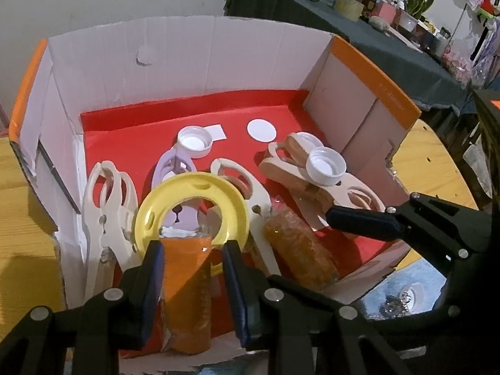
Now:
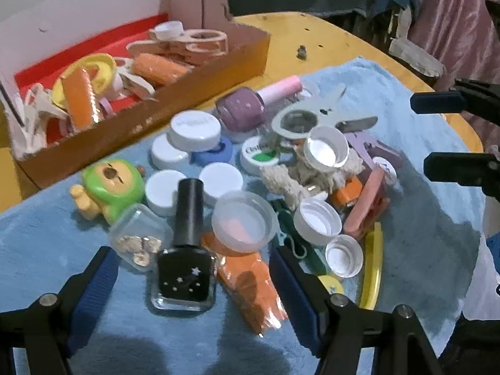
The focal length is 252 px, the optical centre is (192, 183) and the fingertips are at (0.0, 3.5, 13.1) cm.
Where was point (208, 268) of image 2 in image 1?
out of view
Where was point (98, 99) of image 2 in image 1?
[210, 293]
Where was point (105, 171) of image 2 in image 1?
out of view
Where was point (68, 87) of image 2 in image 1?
[172, 258]
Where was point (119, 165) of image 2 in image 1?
out of view
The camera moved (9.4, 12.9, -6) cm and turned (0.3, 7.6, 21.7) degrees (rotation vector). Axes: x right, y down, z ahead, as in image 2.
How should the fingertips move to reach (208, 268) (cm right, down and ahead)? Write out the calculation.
Same point in image 1: out of view, so can't triangulate
Estimated depth ≈ 12.6 cm
Right of the camera ≈ 0.8 cm
Down from the camera ≈ 4.4 cm
Offset = (right, down, depth) - fingertips = (0.8, 4.4, 12.6) - (0.0, 3.5, 13.1) = (0.8, 0.9, -0.5) cm
Is that point where the fingertips would close? yes
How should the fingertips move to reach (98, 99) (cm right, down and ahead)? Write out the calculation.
Same point in image 1: (210, 293)
Lens distortion: large, but it has little effect on this depth
Corrected for the turn = (210, 293) rotated by (-0.3, -7.6, -21.7) degrees = (217, 285)
Parallax in y = 285 - 99 = 186 px
Pixels from centre = 285 - 183 = 102 px
Depth = (focal length · move down - pixels from centre · move ahead) / parallax = (252 · 12.9 - 102 · (-6)) / 186 = (3250.8 - (-612)) / 186 = 3862.8 / 186 = 20.8 cm
Right of the camera ≈ -8.6 cm
Down from the camera ≈ -7.7 cm
Offset = (right, down, depth) - fingertips = (-8.6, -7.7, 20.8) - (0.0, 3.5, 13.1) = (-8.6, -11.2, 7.7) cm
Is that point where the fingertips would close? no
